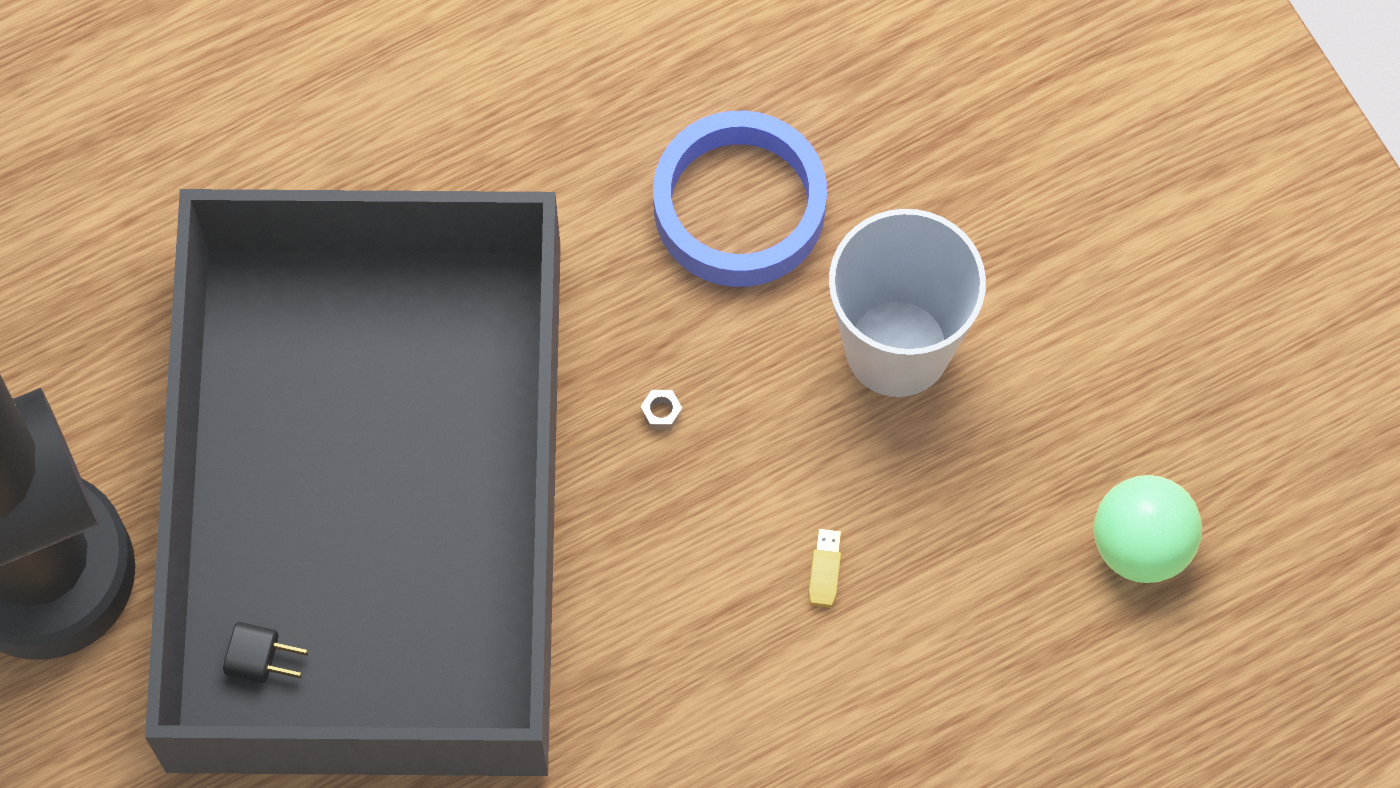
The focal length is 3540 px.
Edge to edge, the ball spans 0.06 meters.
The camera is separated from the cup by 1.93 meters.
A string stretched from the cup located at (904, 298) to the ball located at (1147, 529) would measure 0.20 meters.
